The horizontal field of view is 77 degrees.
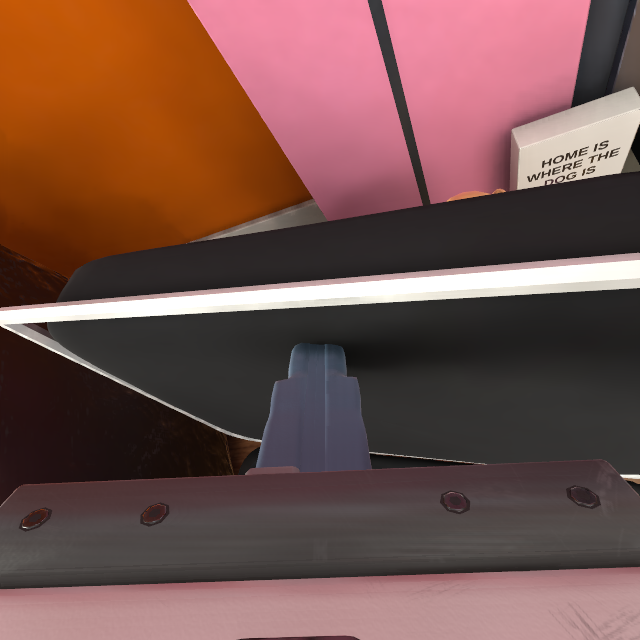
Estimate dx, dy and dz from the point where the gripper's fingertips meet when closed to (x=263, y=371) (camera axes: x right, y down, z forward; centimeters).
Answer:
(-2.7, 0.7, 3.1)

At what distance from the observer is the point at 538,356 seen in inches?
5.27

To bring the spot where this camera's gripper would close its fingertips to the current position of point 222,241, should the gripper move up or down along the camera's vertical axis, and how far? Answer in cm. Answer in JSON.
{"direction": "up", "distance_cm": 5.3}

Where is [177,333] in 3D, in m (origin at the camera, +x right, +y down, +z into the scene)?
(-0.062, 0.006, 0.174)

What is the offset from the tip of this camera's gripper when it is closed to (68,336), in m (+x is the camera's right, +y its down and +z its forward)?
(-0.129, -0.009, 0.042)

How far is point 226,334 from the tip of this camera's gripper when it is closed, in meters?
0.040

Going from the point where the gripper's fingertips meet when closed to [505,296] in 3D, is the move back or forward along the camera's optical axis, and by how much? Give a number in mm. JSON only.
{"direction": "back", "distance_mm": 46}

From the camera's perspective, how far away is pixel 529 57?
0.357 m

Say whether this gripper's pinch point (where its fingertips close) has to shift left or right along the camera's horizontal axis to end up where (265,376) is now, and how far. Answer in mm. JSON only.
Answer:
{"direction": "left", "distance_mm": 27}

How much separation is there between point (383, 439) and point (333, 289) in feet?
0.577

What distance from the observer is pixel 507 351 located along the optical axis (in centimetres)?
13.5

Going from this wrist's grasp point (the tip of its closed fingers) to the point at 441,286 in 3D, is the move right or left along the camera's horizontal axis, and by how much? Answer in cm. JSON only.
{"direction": "right", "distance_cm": 3.6}

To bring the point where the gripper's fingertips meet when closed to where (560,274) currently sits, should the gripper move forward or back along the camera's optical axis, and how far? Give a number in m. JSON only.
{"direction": "back", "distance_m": 0.057}

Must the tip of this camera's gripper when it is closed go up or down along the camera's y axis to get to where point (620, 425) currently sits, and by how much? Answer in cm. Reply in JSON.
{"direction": "down", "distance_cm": 2.9}

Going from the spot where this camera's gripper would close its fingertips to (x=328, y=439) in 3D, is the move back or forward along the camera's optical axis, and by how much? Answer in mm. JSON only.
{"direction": "back", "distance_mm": 62}

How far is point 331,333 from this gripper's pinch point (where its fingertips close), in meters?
0.020

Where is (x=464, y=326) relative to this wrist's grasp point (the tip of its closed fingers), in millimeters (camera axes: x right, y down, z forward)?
(47, -16, -35)

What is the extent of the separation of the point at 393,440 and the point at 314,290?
0.575 feet

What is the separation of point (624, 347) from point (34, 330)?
0.272 meters

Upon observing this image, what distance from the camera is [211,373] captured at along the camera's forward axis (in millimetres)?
210
